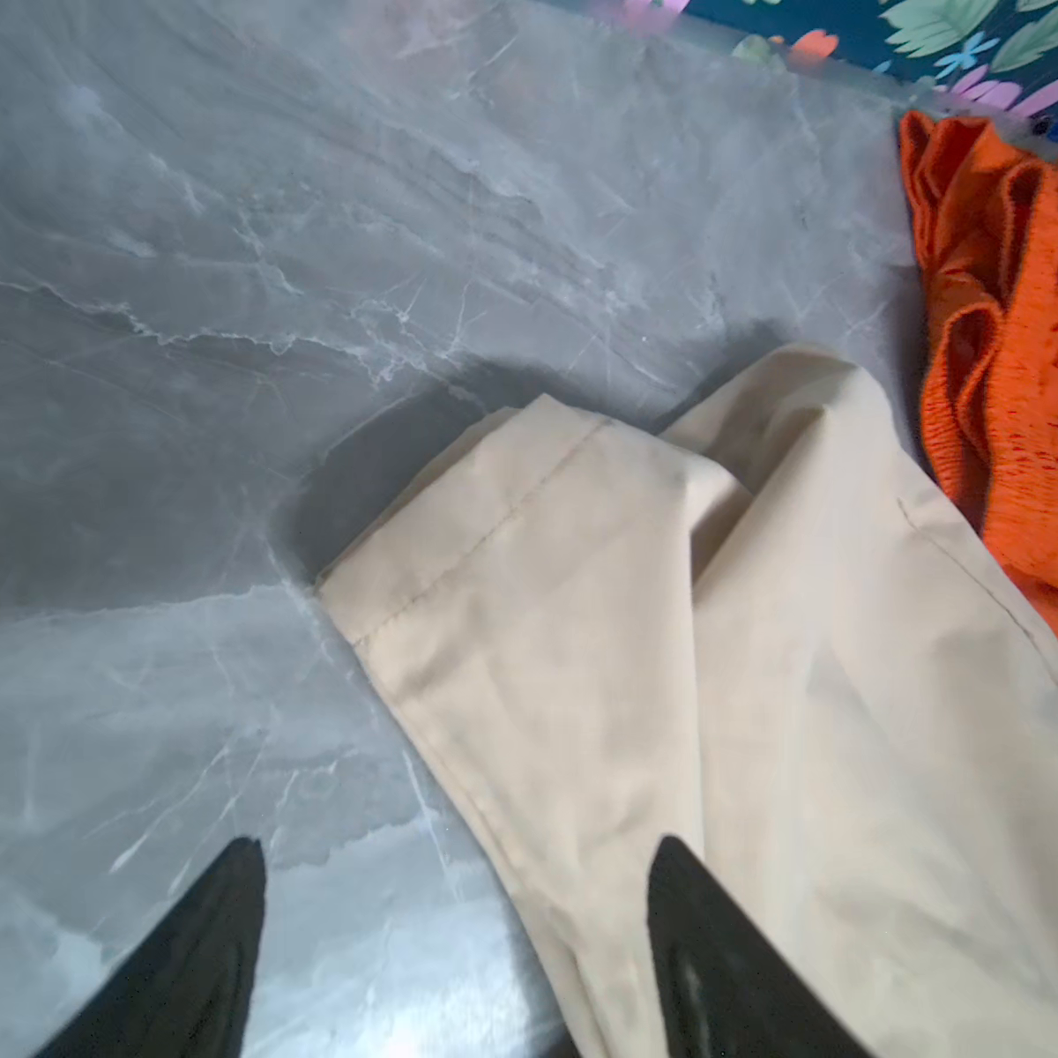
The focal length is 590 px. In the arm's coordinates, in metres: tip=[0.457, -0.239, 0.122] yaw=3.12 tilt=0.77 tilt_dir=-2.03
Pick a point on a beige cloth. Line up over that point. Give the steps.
Beige cloth: pixel (838, 659)
Where the gripper would land: (328, 778)
Gap right in the image: about 0.220 m
Gap up in the image: about 0.037 m
Image right, in the arm's axes = (cos(yaw), sin(yaw)) = (cos(3.12), sin(3.12)) = (-1.000, 0.022)
Image up, in the arm's axes = (-sin(yaw), cos(yaw)) = (-0.022, -1.000)
Move = gap right * image right + gap up * image up = 0.220 * (-1.000, 0.022) + 0.037 * (-0.022, -1.000) = (-0.221, -0.032) m
Target = tip + move = (0.457, -0.239) + (-0.221, -0.032) = (0.236, -0.271) m
Distance to move = sqrt((-0.221)^2 + (-0.032)^2) = 0.223 m
Lined up already (within 0.02 m)? 0.223 >= 0.02, so no
